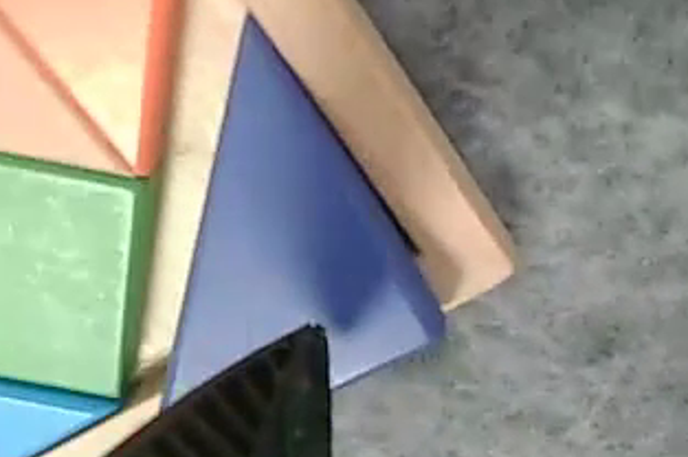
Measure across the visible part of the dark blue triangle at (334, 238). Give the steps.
Real span ≈ 3.0 cm
Opposite edges: (203, 210), (417, 257)
Span in the image = √((417 - 203)² + (257 - 210)²) = 219 px
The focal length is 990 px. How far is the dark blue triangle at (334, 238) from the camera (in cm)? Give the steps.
Distance from the camera = focal length × real span / span in the image = 990 × 3.0 / 219 = 13.6 cm
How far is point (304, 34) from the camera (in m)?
0.13
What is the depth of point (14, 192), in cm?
13.6
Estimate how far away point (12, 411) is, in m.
0.15
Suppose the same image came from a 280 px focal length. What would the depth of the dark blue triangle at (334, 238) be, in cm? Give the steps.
Distance from the camera = focal length × real span / span in the image = 280 × 3.0 / 219 = 3.8 cm
